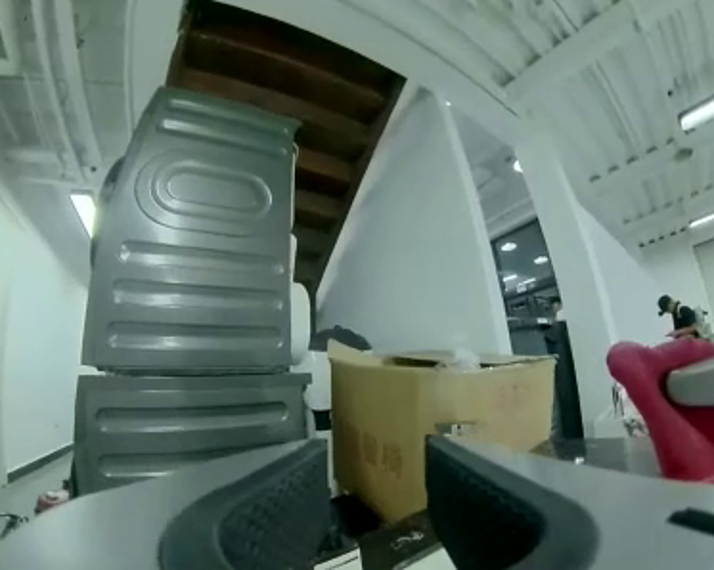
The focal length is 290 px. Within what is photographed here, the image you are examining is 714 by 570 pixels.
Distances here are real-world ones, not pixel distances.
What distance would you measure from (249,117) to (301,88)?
882mm

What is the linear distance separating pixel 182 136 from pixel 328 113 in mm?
1159

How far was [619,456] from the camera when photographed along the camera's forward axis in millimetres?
474

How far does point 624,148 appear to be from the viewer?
209.5 centimetres

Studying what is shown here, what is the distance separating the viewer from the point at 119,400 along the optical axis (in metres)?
0.467

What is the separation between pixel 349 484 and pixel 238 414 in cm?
49.4

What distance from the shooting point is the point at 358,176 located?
1.878m

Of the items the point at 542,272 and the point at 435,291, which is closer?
the point at 435,291

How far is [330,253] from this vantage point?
85.59 inches

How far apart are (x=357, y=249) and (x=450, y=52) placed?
1.389 meters

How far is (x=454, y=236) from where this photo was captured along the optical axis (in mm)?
1319

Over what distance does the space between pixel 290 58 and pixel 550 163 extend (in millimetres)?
1744

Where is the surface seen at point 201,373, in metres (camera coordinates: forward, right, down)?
(0.570, -0.337, 0.188)

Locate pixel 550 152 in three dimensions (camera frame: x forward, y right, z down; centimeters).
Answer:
(167.9, 132.8, -95.1)

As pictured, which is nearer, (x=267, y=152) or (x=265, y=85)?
(x=267, y=152)

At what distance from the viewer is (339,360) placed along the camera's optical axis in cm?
89.7

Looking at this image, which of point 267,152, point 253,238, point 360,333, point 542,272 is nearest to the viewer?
point 253,238

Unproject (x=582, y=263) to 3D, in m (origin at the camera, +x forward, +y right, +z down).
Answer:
(1.444, 1.346, -0.149)

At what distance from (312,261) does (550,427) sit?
1.927 m

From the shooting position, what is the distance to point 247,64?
50.68 inches

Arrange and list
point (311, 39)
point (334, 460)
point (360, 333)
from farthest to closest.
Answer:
point (360, 333) → point (311, 39) → point (334, 460)

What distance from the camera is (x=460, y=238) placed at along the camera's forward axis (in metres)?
1.288

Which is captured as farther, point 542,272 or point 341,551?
point 542,272
